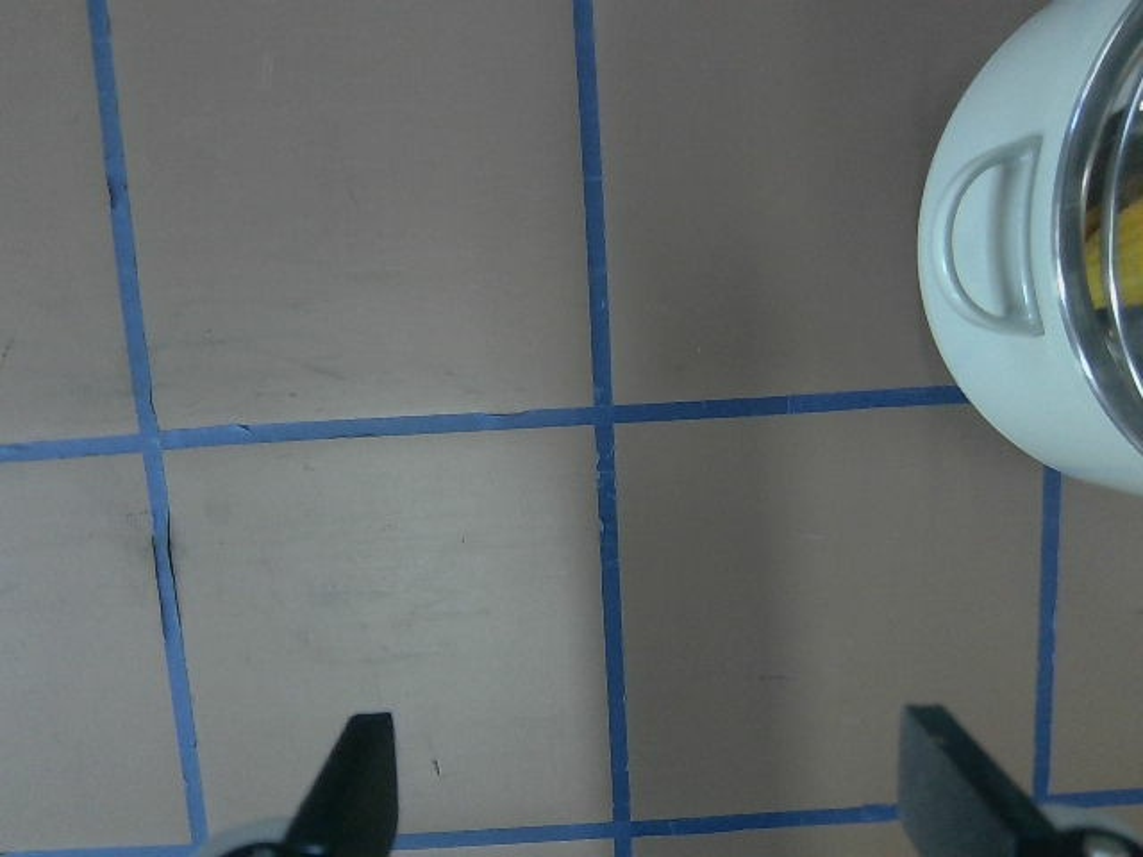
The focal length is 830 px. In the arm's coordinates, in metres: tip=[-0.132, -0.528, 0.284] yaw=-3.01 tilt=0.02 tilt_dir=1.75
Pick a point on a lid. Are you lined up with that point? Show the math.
Lid: pixel (1101, 165)
Going straight down, the gripper lands at: (599, 472)
Offset right in the picture: about 0.175 m
Offset up in the picture: about 0.133 m
Picture right, in the arm's axes = (cos(yaw), sin(yaw)) = (cos(-3.01), sin(-3.01)) = (-0.991, -0.131)
Picture up, in the arm's axes = (-sin(yaw), cos(yaw)) = (0.131, -0.991)
Move = offset right * picture right + offset up * picture up = 0.175 * (-0.991, -0.131) + 0.133 * (0.131, -0.991) = (-0.156, -0.155) m
New position = tip + move = (-0.132, -0.528) + (-0.156, -0.155) = (-0.288, -0.683) m
Distance to move = sqrt((-0.156)^2 + (-0.155)^2) = 0.220 m
Lined up (within 0.02 m)? 0.220 >= 0.02, so no
